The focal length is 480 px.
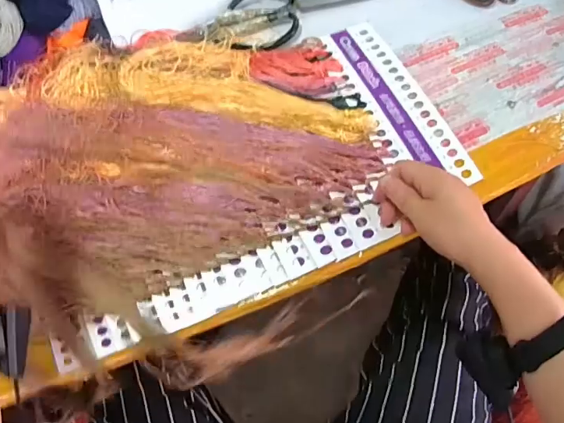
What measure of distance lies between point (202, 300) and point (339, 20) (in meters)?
0.382

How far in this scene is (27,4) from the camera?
1.601 ft

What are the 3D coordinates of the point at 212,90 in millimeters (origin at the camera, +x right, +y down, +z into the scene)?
(-77, -137, 529)

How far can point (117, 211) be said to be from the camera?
0.485 m

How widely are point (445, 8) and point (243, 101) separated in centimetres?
30.1

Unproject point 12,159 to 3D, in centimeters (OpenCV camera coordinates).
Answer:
(-32.1, -6.3, 51.0)

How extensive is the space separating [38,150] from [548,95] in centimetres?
60.7

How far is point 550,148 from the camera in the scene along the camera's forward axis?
18.33 inches

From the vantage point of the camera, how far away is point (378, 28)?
56.3cm

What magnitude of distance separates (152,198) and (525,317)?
37.1 centimetres

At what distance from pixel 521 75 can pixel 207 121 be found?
1.225 feet

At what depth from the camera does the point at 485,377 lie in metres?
0.363

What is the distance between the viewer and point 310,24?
1.906 ft

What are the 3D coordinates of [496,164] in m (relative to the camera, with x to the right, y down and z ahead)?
(0.225, -0.048, 0.465)

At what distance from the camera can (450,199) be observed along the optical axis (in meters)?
0.378

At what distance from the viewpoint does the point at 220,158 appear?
49.5 cm

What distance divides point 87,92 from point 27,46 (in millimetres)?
101

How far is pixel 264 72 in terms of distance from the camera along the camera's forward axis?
1.752 feet
